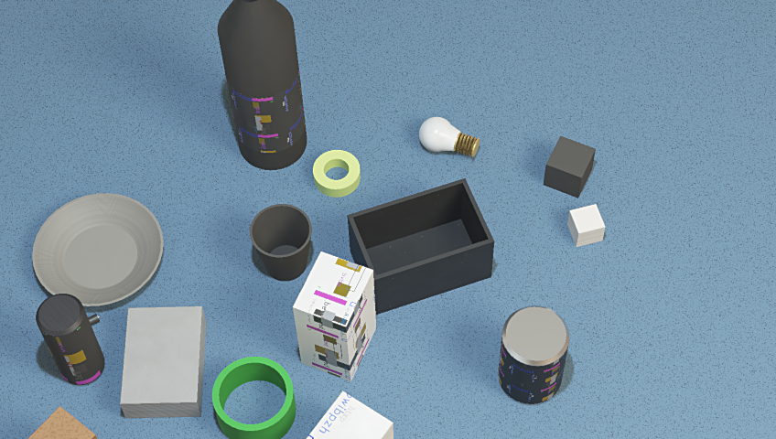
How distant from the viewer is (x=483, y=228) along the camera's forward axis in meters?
1.73

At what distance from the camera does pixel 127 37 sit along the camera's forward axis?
1.99 meters

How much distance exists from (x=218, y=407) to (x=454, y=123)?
19.74 inches

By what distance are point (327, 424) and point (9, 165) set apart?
575 mm

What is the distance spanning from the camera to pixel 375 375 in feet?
5.66

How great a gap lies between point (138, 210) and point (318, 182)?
224 millimetres

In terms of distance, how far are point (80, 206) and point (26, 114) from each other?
0.18 m

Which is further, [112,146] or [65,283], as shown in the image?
[112,146]

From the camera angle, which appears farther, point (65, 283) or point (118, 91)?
point (118, 91)

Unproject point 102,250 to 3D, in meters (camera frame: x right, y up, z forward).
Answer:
(-0.350, -0.038, 1.814)

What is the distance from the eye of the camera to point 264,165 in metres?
1.87

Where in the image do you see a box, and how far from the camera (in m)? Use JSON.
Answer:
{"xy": [335, 315], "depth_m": 1.606}

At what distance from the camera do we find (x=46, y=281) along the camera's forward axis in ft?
5.82

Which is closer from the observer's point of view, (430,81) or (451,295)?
(451,295)

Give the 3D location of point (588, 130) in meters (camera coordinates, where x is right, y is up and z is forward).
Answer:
(0.257, 0.114, 1.898)

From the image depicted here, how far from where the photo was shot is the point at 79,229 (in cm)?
182.8

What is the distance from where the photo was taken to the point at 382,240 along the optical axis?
5.925ft

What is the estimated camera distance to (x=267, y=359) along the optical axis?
5.524 feet
